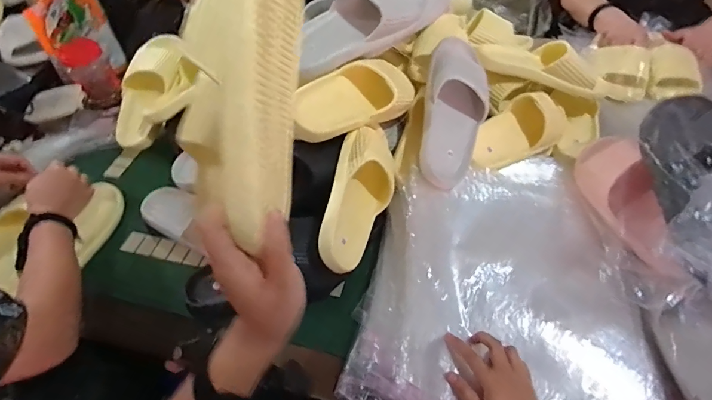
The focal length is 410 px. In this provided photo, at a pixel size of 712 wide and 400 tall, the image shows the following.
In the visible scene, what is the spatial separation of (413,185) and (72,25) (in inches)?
33.24

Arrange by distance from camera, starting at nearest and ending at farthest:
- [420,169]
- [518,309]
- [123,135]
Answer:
[518,309] < [420,169] < [123,135]

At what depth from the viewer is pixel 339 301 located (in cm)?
61.6

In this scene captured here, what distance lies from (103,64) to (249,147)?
85.4cm

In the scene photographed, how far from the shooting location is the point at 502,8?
4.195ft

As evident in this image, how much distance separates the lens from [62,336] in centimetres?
51.8

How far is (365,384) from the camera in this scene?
510mm

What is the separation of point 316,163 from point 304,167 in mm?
29

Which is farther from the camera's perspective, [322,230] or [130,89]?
[130,89]

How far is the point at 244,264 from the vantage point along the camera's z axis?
284 mm

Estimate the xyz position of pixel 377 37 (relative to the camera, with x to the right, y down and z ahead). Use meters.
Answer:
(0.033, -0.245, 0.613)

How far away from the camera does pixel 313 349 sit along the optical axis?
0.57m

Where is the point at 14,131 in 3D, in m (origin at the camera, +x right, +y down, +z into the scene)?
(-0.717, -0.145, 0.856)

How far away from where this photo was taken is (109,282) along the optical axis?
0.67m

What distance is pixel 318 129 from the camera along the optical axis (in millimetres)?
570

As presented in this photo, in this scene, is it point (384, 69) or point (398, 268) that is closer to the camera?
point (398, 268)

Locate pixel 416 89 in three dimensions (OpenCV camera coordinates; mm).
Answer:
(104, -191, 702)

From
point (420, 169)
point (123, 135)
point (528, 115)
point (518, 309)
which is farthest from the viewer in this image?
point (123, 135)

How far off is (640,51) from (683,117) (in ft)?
1.22

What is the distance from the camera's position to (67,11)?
0.88 meters

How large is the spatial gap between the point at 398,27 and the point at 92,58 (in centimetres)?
69.2

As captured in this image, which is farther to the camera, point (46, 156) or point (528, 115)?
point (46, 156)

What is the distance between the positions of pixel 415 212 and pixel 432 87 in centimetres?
20.1
